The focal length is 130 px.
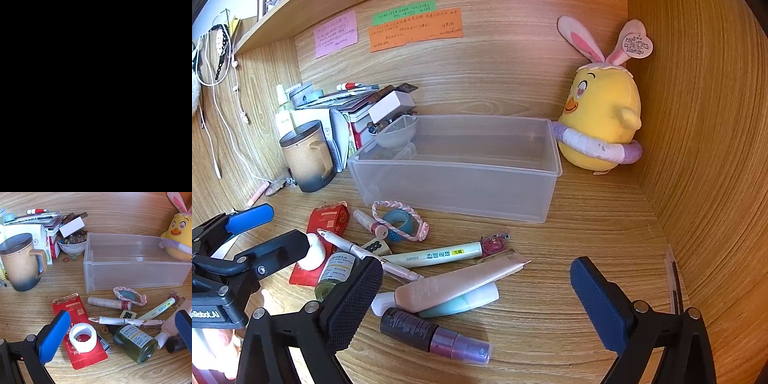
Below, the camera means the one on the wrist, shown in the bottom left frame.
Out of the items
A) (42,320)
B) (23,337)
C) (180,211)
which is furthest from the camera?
(180,211)

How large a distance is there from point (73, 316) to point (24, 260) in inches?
6.05

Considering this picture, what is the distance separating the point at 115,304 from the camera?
0.717 ft

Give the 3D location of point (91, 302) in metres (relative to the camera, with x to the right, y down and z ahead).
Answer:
(-0.008, 0.028, 0.240)

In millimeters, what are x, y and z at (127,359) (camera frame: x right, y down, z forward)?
(43, 111, 166)

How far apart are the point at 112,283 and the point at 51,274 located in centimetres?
17.1

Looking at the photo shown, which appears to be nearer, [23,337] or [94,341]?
[94,341]

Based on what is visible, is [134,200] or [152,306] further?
[134,200]

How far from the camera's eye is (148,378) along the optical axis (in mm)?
139

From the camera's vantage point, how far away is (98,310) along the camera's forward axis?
0.24 meters

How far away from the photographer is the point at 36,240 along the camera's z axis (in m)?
0.27

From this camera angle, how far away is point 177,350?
0.15 metres

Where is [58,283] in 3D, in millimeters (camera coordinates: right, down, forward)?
(-91, -8, 298)

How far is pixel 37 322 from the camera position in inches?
8.63

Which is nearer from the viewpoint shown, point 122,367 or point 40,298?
point 122,367

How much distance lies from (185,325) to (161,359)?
0.12m

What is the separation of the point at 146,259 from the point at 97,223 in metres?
0.21

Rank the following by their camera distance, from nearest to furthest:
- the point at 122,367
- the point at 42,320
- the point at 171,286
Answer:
the point at 122,367 < the point at 42,320 < the point at 171,286

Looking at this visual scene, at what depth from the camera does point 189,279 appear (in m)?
0.30

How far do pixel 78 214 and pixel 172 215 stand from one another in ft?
1.21

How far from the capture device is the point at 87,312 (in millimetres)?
238

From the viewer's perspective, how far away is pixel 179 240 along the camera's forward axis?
12.33 inches

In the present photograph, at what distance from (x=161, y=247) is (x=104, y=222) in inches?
8.58
